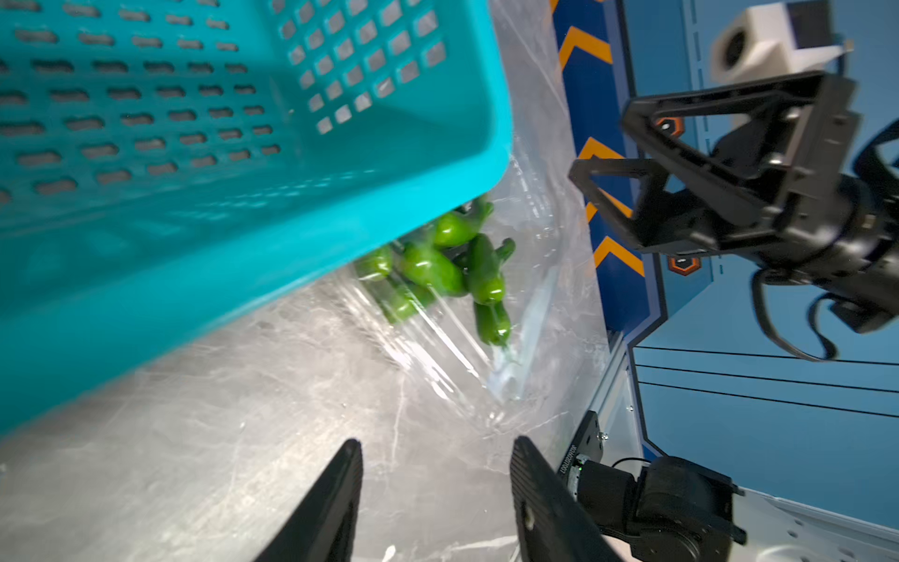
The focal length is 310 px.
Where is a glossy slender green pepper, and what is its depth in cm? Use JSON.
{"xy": [426, 266], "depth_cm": 17.3}
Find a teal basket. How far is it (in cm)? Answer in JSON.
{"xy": [229, 141], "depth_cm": 14.7}
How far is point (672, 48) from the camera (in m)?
0.441
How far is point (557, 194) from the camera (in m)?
0.419
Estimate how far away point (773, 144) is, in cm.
15.7
